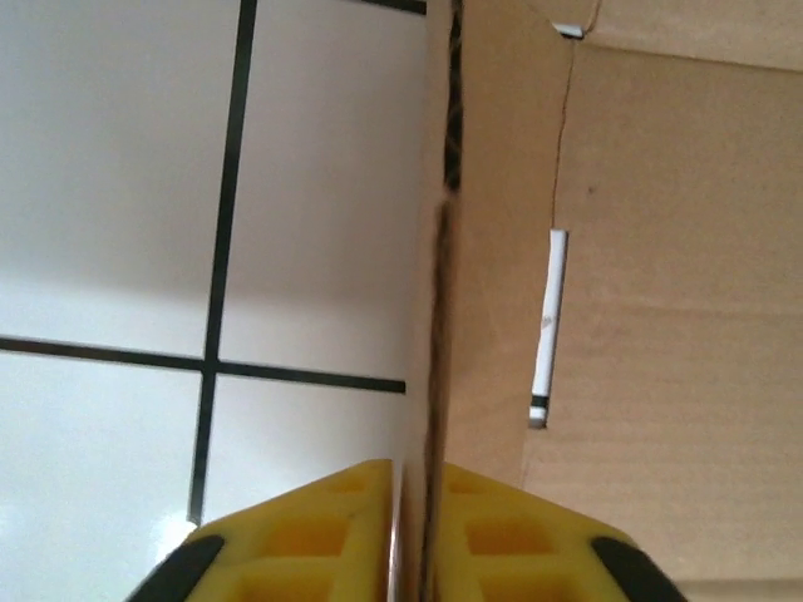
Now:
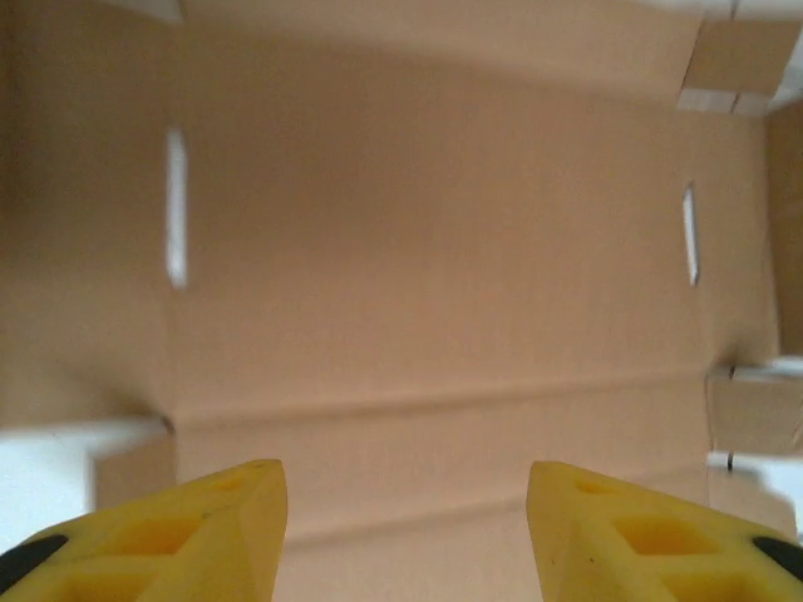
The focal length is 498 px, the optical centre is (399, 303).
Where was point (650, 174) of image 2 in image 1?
out of view
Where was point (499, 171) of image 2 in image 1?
out of view
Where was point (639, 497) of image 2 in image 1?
on the gripper
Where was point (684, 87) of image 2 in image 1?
out of view
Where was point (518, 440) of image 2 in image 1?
out of view
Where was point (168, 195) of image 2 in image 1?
[541, 267]
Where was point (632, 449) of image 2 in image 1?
out of view
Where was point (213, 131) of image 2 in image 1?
[601, 172]
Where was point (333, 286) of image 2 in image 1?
[725, 378]
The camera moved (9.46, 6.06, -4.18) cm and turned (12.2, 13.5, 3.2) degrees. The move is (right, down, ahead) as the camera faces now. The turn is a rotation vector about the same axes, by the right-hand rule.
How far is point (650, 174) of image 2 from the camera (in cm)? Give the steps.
Match in image 1: out of view, so can't triangulate
Depth by eye ≈ 27.9 cm
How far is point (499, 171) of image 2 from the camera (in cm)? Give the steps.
Match in image 1: out of view, so can't triangulate
Depth by eye ≈ 24.3 cm
